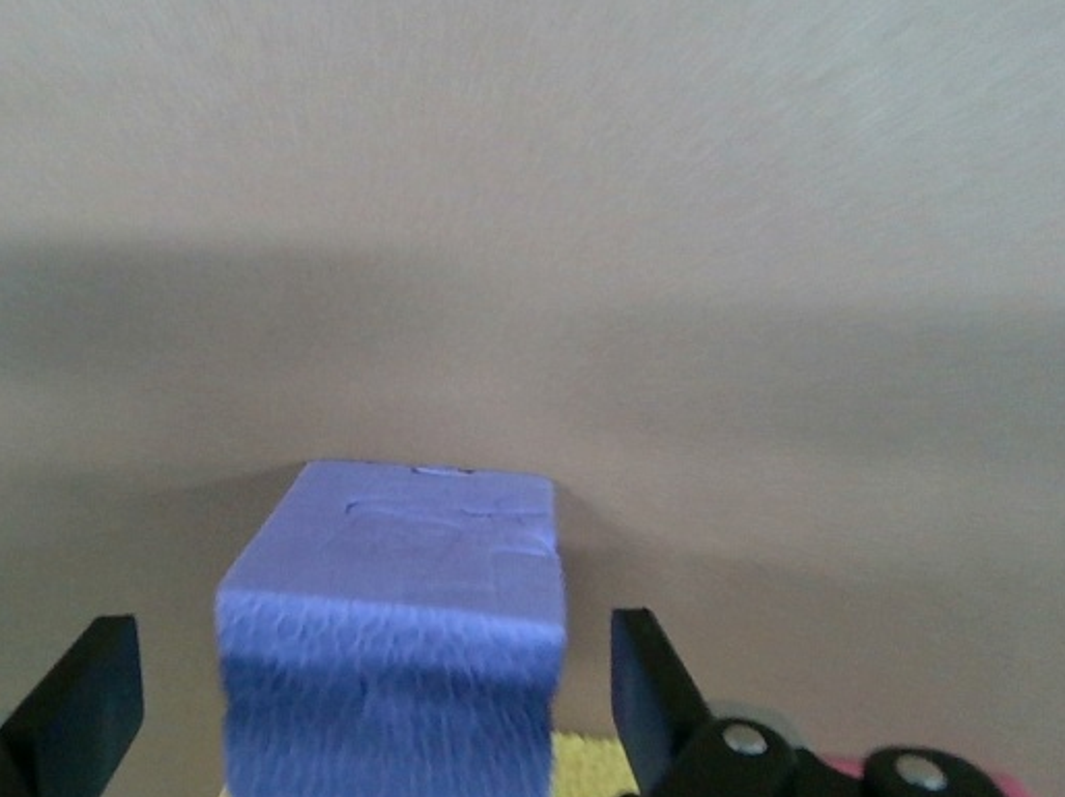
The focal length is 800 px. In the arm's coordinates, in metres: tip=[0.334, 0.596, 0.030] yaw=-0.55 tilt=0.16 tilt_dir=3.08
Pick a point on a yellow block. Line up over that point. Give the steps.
Yellow block: at (589, 777)
Going straight down, the gripper lands at: (379, 622)
Offset right in the picture ≈ 0.046 m
Offset up in the picture ≈ -0.056 m
Picture right, in the arm's axes = (cos(yaw), sin(yaw)) = (cos(-0.55), sin(-0.55)) = (0.853, -0.523)
Picture up, in the arm's axes = (-sin(yaw), cos(yaw)) = (0.523, 0.853)
Move = offset right × picture right + offset up × picture up = 0.046 × (0.853, -0.523) + (-0.056) × (0.523, 0.853) = (0.010, -0.072) m
Goal = tip + move = (0.334, 0.596) + (0.010, -0.072) = (0.344, 0.524) m
Length of the move = √(0.010² + (-0.072)²) = 0.073 m
Already lined up (within 0.02 m)? 0.073 ≥ 0.02, so no
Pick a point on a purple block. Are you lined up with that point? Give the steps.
Purple block: at (392, 607)
Going straight down, the gripper lands at: (379, 622)
Offset right in the picture ≈ 0.008 m
Offset up in the picture ≈ 0.018 m
Picture right, in the arm's axes = (cos(yaw), sin(yaw)) = (cos(-0.55), sin(-0.55)) = (0.853, -0.523)
Picture up, in the arm's axes = (-sin(yaw), cos(yaw)) = (0.523, 0.853)
Move = offset right × picture right + offset up × picture up = 0.008 × (0.853, -0.523) + 0.018 × (0.523, 0.853) = (0.016, 0.011) m
Goal = tip + move = (0.334, 0.596) + (0.016, 0.011) = (0.350, 0.607) m
Length of the move = √(0.016² + 0.011²) = 0.019 m
Lined up (within 0.02 m)? 0.019 < 0.02, so yes
